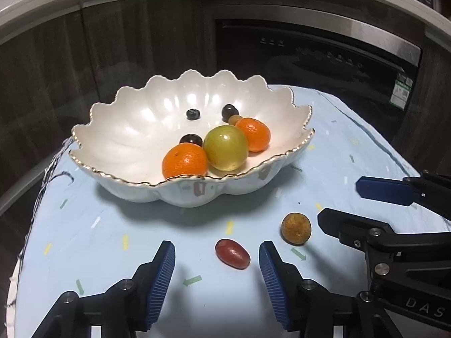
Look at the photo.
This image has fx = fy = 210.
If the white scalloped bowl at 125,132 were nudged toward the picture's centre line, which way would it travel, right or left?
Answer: Right
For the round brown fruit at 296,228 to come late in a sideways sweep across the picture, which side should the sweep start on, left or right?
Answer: Left
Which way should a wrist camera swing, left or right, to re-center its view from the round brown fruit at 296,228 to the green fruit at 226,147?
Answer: Left
